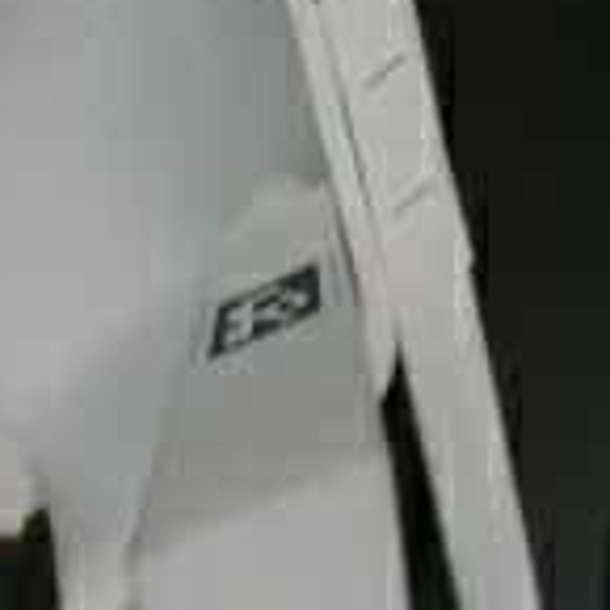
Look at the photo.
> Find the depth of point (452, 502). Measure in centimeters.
Roughly 18.3 centimeters.
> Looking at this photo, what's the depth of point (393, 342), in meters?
Estimated at 0.175 meters.
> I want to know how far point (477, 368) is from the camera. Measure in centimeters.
I'd say 17.7 centimeters.
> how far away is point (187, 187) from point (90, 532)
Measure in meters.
Best guess: 0.070 meters.
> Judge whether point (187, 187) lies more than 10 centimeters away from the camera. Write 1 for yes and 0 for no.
1
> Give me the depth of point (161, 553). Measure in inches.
About 3.2 inches.
